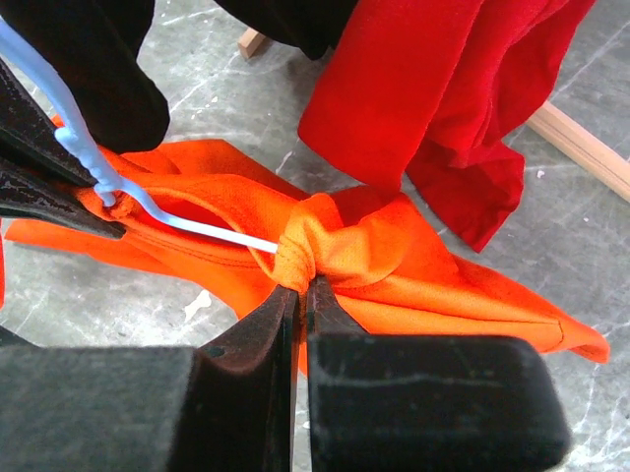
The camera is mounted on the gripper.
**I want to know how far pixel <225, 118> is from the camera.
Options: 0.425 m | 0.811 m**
0.425 m

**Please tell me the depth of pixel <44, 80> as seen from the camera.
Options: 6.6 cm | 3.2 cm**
6.6 cm

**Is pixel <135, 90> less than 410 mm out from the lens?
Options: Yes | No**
Yes

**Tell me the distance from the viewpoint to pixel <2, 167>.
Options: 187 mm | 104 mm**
104 mm

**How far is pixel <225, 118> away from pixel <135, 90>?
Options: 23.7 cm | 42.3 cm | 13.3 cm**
23.7 cm

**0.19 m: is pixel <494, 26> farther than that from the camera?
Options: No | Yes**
No

